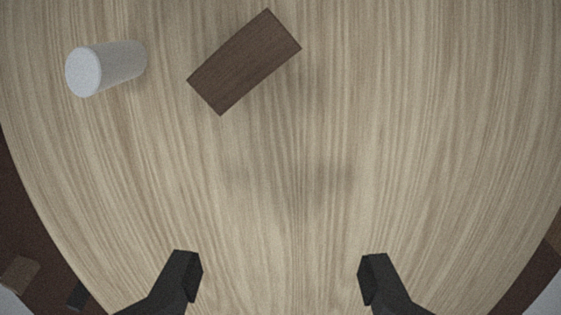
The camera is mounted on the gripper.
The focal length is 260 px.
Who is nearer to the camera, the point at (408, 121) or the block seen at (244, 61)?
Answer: The block seen at (244, 61).
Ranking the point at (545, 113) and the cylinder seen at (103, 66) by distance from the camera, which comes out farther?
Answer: The point at (545, 113).
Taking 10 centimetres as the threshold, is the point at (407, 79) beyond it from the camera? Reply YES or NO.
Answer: YES.
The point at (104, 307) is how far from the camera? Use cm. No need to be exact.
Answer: 42 centimetres.
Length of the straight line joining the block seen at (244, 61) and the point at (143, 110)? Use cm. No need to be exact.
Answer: 13 centimetres.
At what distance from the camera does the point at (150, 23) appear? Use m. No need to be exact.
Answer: 0.19 metres.
